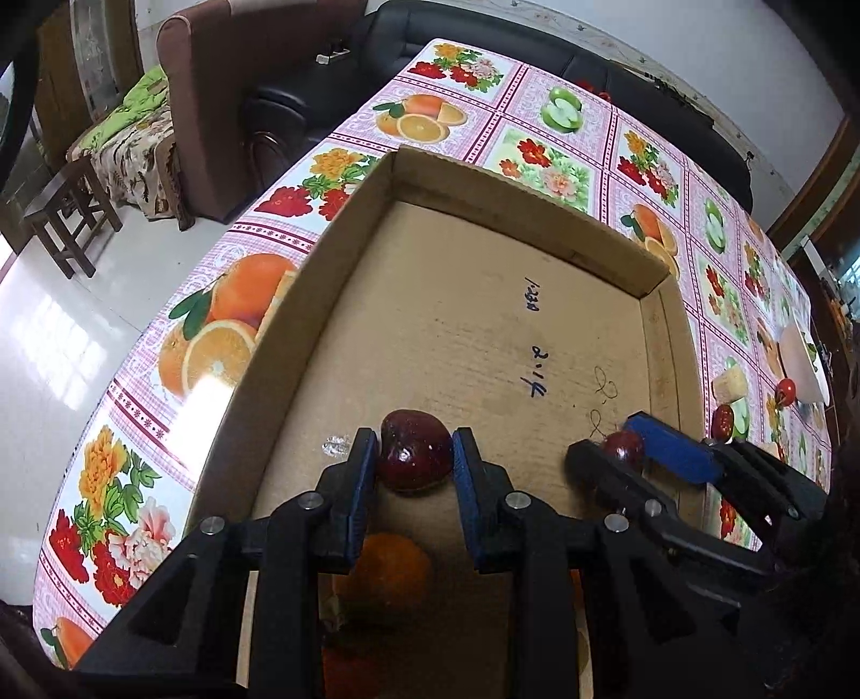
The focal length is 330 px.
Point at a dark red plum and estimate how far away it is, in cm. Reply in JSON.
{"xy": [414, 457], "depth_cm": 10.8}
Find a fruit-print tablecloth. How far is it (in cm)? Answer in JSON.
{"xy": [204, 300], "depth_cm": 14.6}
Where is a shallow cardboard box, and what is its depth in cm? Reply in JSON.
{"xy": [484, 334], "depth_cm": 16.0}
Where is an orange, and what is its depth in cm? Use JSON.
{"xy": [385, 578], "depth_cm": 8.3}
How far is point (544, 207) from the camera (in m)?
0.17
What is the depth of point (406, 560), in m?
0.09
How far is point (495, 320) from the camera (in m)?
0.17
